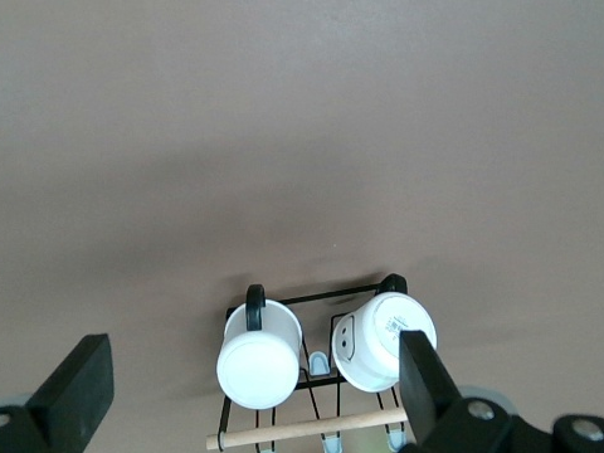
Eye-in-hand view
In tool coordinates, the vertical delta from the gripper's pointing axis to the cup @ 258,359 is 17.7 centimetres down.
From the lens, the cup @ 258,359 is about 49.3 centimetres away.
